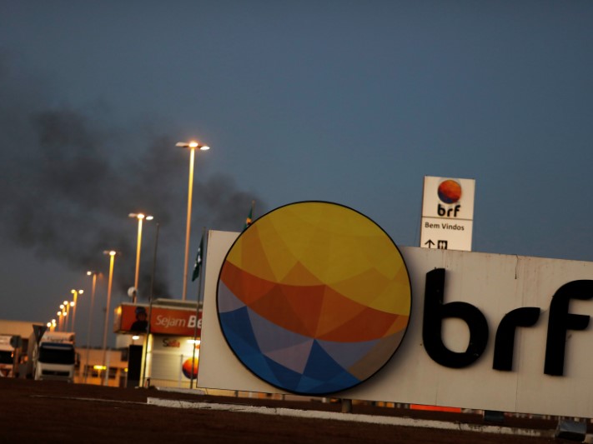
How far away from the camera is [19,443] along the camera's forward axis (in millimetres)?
15951

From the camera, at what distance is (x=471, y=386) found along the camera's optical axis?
32576mm

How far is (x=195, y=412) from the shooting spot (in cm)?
2946

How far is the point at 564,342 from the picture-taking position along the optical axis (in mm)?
32785

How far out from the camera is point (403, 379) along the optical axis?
106 ft

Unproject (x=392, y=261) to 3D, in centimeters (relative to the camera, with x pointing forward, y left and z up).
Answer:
(3224, -282, -115)

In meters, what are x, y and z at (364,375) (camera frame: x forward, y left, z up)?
(31.92, -1.99, -4.47)

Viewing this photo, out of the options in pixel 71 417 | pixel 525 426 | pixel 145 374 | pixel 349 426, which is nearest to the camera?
pixel 71 417

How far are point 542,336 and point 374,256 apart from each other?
18.7 ft

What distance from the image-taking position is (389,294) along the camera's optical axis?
3212cm

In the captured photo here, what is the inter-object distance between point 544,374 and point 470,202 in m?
13.5

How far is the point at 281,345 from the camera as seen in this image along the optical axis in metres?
31.8

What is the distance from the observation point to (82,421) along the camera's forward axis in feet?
71.7

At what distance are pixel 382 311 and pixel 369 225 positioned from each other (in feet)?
8.54

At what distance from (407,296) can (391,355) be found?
1791 millimetres

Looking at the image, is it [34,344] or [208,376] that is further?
[34,344]

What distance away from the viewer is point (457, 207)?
45165mm

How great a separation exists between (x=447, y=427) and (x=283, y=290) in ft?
20.1

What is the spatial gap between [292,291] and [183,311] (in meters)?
38.8

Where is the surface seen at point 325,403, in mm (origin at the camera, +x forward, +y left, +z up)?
(56776, -1511, -9412)

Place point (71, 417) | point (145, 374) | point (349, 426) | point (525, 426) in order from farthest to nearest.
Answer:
point (145, 374)
point (525, 426)
point (349, 426)
point (71, 417)

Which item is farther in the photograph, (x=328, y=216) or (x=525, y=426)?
(x=525, y=426)

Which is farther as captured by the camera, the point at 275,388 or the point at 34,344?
the point at 34,344
